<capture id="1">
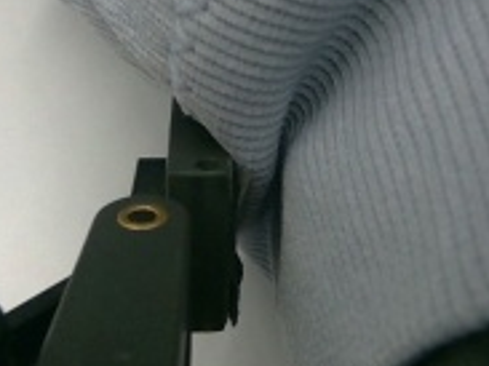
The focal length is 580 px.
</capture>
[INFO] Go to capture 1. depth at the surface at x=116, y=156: 136 millimetres.
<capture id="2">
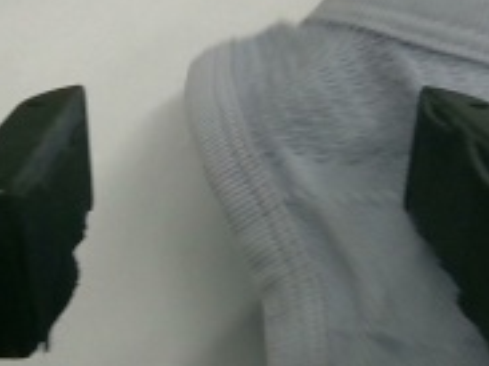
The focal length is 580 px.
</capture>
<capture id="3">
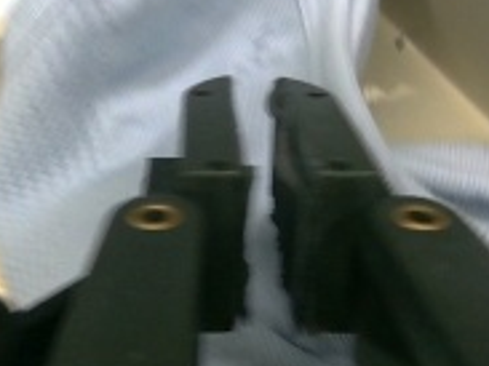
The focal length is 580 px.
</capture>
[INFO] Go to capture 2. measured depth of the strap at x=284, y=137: 143 millimetres.
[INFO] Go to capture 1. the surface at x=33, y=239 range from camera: 129 millimetres.
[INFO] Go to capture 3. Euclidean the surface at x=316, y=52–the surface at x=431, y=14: 54 millimetres.
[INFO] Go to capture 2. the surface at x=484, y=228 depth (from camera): 86 millimetres.
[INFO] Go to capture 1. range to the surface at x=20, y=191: 135 millimetres.
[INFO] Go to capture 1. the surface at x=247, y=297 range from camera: 105 millimetres.
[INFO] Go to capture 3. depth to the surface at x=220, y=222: 83 millimetres.
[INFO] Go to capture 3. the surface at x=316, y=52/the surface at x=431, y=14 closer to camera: The surface at x=316, y=52.
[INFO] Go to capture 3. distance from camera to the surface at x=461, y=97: 179 millimetres.
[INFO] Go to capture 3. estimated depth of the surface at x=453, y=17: 160 millimetres.
